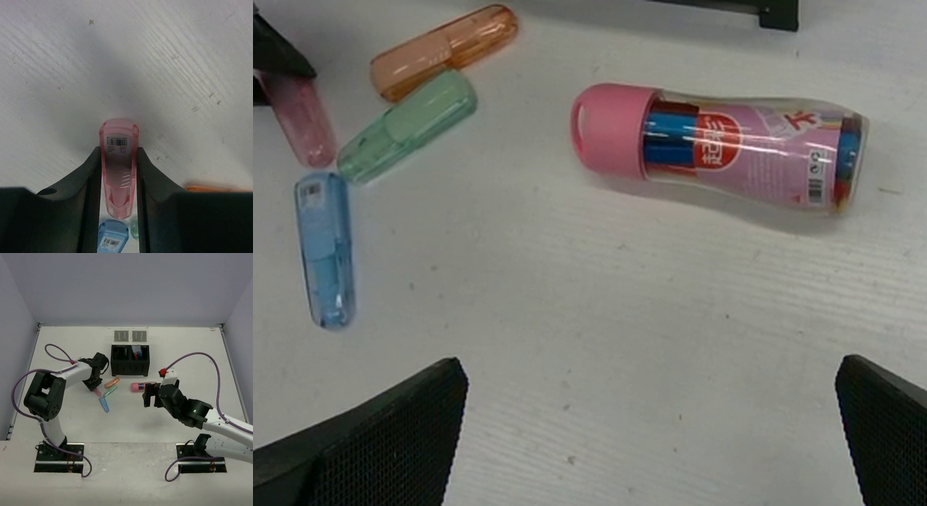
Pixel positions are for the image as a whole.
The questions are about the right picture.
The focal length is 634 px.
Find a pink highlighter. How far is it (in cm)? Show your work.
Position in the image: (297, 117)
Opposite edges: (281, 125), (323, 106)
Apparent size = √((323 − 281)² + (125 − 106)²) = 46 px
Physical size ≈ 2.5 cm
Depth = focal length × physical size / apparent size = 634 × 2.5 / 46 = 34.5 cm
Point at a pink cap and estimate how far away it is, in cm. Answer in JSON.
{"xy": [613, 132], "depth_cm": 28.3}
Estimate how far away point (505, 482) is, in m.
0.305
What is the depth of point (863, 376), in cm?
13.3
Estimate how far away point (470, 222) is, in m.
0.330
